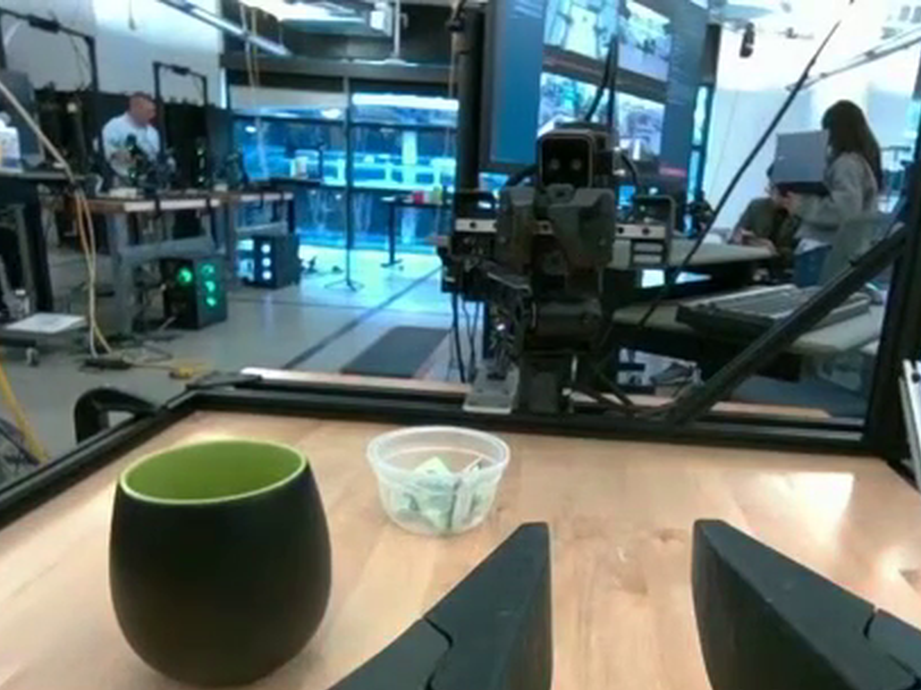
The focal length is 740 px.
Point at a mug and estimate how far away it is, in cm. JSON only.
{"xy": [216, 532], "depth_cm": 32.2}
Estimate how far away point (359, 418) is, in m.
0.771
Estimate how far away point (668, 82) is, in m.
1.584
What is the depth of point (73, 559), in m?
0.467
